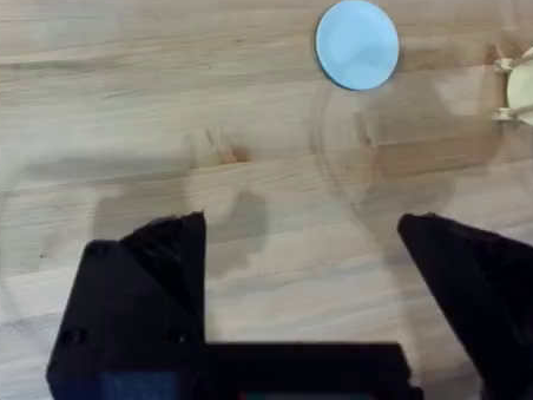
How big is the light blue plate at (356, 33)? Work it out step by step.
Physical span: about 11.2 cm
Opposite edges: (357, 0), (357, 89)
Span in pixels = 89 - 0 = 89 px
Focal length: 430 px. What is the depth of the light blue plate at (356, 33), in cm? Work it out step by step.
Depth = focal length * physical span / span in pixels = 430 * 11.2 / 89 = 54.1 cm
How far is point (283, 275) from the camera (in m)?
0.53
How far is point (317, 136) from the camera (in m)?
0.54
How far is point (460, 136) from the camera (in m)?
0.58
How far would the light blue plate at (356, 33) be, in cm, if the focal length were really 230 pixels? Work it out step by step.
Depth = focal length * physical span / span in pixels = 230 * 11.2 / 89 = 28.9 cm
